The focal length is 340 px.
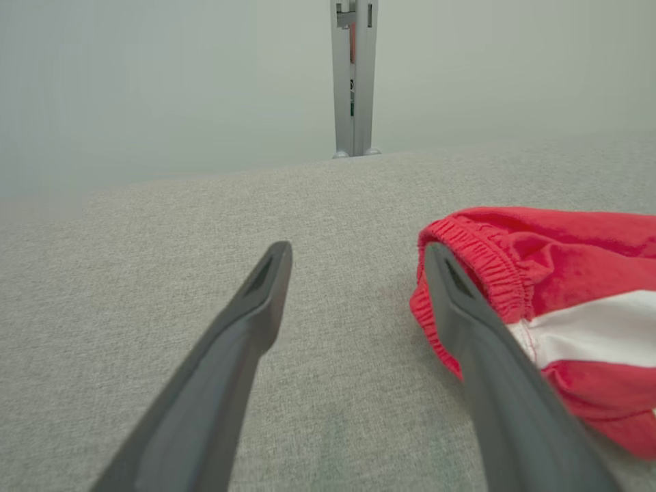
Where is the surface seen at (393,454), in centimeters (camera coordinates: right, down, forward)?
(3.0, 9.5, 15.2)

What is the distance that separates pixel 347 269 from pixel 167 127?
531 millimetres

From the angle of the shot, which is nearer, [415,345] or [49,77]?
[415,345]

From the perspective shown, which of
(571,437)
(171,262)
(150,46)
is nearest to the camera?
(571,437)

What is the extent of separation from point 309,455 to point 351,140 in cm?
61.8

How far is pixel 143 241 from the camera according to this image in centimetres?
27.3

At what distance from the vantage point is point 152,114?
58.6cm

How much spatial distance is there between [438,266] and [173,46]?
0.610 metres

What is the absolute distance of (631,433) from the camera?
5.09 inches

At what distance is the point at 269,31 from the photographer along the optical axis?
53.5 cm

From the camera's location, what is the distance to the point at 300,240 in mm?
262

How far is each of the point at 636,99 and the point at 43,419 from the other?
114.8cm

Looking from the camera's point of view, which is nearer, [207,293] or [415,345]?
[415,345]

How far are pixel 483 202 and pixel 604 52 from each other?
688 mm

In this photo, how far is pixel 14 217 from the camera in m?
0.327

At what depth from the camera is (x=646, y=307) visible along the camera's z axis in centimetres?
12.2

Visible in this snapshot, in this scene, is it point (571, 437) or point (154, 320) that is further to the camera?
point (154, 320)

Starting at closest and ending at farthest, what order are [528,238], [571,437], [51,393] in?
1. [571,437]
2. [528,238]
3. [51,393]

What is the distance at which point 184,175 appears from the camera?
667mm

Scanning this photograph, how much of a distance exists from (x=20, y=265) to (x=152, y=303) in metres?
0.135

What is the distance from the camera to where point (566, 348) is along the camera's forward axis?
0.134m

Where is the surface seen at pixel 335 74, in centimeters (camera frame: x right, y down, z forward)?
(1.4, -31.4, 59.5)

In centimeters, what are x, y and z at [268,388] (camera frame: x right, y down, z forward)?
(-3.0, 7.4, 17.6)
